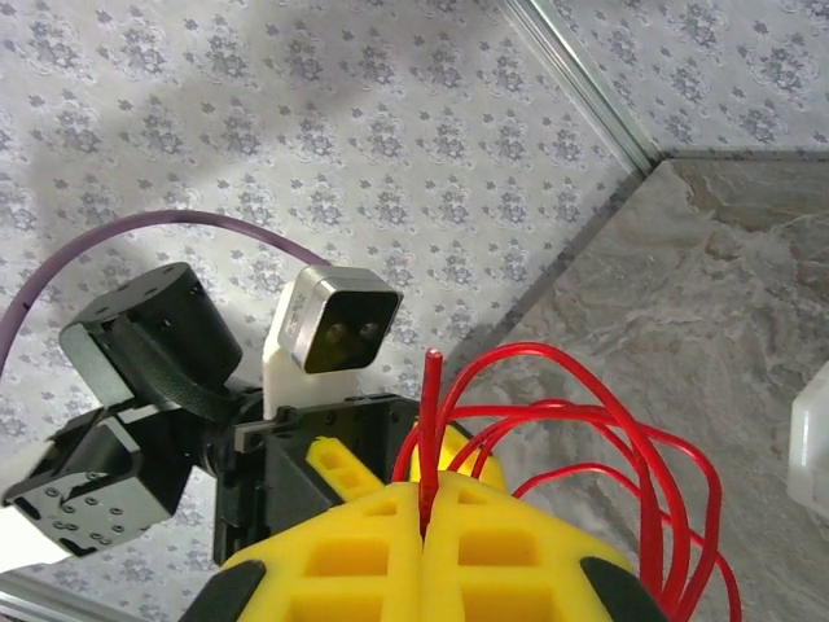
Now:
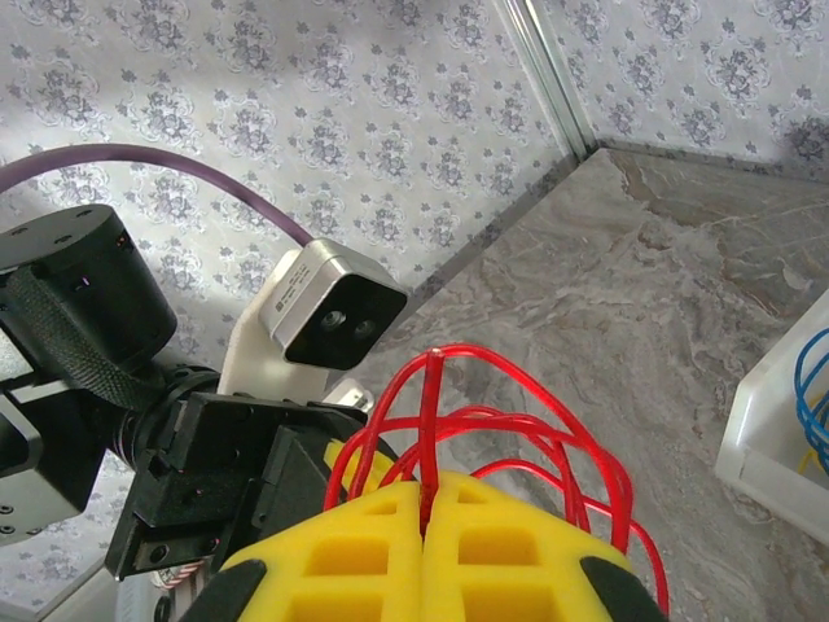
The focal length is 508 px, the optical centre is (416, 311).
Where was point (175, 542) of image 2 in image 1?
moved
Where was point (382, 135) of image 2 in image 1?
[442, 189]
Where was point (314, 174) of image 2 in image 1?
[384, 235]
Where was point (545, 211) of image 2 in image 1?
[612, 234]
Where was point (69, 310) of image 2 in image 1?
moved
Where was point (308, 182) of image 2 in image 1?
[380, 242]
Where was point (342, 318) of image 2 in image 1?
moved
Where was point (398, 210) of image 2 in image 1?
[467, 254]
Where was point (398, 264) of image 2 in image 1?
[475, 305]
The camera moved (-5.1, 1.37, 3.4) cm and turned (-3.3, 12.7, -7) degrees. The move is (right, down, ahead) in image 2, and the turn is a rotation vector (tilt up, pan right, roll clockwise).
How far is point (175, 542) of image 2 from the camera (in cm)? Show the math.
Same point in image 1: it moved, so can't triangulate
Depth by eye ≈ 17.2 cm
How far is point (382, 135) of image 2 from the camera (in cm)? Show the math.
Same point in image 1: (442, 189)
Lens distortion: small
Without the rotation = (442, 189) rotated by (3.3, -12.7, 7) degrees = (345, 153)
Disparity in x = 345 − 382 = -37 px
Pixels from centre = 345 − 416 = -71 px
Depth = (focal length × move right − pixels from centre × move ahead) ÷ disparity = (508 × (-5.1) − (-71) × 3.4) ÷ (-37) = (-2590.8 − (-241.4)) ÷ (-37) = -2349.4 ÷ (-37) = 63.5 cm
